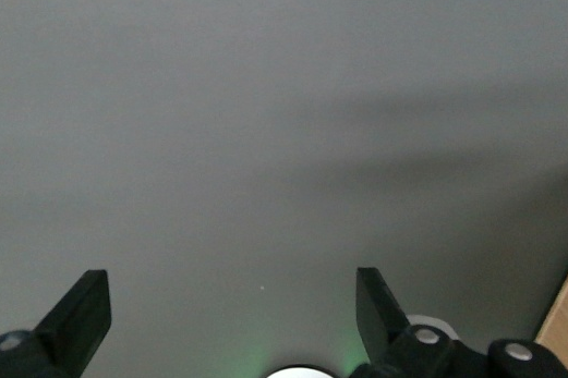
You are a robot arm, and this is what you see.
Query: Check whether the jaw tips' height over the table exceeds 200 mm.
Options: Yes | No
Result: Yes
